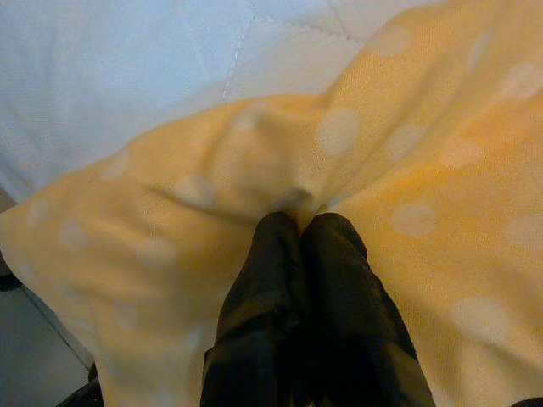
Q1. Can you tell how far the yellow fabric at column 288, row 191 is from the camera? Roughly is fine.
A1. about 0.09 meters

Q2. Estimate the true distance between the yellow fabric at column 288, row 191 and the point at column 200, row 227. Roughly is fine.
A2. about 0.03 meters

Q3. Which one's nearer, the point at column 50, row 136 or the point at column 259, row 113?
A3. the point at column 259, row 113

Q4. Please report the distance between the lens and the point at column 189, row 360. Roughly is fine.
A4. about 0.11 meters

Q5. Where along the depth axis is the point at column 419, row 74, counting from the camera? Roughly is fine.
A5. about 0.08 meters

